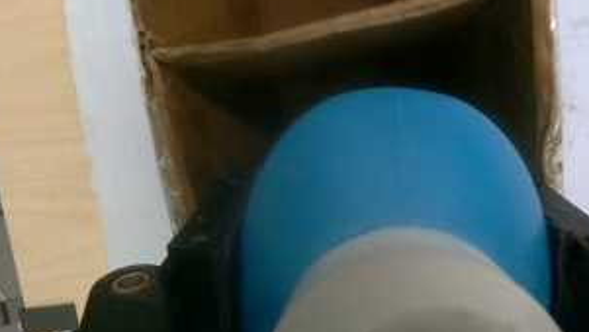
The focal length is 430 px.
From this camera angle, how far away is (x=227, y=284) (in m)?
0.08

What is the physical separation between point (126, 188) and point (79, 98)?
0.227 ft

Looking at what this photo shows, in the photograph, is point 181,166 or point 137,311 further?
point 181,166

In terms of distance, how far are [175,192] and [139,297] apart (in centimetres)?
4.9

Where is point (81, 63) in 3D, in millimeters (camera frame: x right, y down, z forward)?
(-141, -68, 297)

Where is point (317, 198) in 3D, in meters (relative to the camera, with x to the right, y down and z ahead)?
(0.004, 0.006, 0.075)

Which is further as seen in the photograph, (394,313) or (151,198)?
(151,198)

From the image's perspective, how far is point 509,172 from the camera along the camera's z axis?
0.08 metres

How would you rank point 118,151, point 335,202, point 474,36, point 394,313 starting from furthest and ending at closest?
point 118,151, point 474,36, point 335,202, point 394,313

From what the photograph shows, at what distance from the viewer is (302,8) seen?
0.26 metres

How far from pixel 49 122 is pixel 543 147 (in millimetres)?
324

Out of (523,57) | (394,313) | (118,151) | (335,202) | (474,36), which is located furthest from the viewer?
(118,151)

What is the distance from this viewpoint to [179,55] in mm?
107

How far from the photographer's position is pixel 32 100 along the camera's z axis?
1.045ft

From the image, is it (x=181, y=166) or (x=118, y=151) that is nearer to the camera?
(x=181, y=166)

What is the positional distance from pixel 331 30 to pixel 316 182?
44mm

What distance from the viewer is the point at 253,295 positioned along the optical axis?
77 millimetres

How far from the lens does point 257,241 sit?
80mm

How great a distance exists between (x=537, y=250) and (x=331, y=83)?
0.18 meters

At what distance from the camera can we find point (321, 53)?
0.456 ft

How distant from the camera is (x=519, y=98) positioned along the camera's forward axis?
10.1 centimetres

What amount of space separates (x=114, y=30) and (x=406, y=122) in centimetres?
26.7

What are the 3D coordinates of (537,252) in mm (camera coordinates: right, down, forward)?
(45, 16, 75)
